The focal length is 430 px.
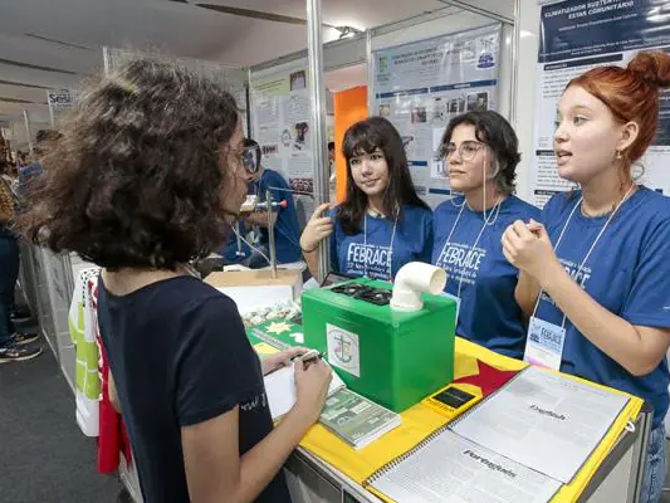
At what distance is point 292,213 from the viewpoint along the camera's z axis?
9.12ft

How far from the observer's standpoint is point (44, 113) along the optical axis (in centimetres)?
1076

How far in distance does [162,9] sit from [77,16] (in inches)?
38.4

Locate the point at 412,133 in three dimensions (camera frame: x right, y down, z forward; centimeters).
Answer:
(45, -67, 242)

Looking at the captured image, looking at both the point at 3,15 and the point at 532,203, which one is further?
the point at 3,15

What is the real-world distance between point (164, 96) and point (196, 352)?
36 cm

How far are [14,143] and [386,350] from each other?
40.9 ft

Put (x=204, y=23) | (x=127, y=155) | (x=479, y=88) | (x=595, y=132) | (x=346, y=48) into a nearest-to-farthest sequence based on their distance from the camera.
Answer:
(x=127, y=155)
(x=595, y=132)
(x=479, y=88)
(x=346, y=48)
(x=204, y=23)

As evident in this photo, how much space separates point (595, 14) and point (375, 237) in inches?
49.9

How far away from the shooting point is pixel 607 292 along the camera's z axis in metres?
0.91

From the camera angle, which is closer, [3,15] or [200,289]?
[200,289]

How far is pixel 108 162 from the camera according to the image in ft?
1.93

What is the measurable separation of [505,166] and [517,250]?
0.66m

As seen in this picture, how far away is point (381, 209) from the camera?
5.63 feet

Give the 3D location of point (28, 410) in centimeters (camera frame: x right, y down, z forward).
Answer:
(-185, 96, 271)

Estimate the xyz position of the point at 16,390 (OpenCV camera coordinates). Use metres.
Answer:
(-2.09, 0.92, 2.95)

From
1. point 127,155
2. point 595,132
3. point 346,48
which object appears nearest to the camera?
point 127,155

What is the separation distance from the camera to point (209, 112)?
2.13 ft

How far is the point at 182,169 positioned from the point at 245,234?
2.28 metres

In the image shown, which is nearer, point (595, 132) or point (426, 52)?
point (595, 132)

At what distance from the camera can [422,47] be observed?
7.50ft

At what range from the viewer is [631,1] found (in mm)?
1568

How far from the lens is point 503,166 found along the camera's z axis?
143cm
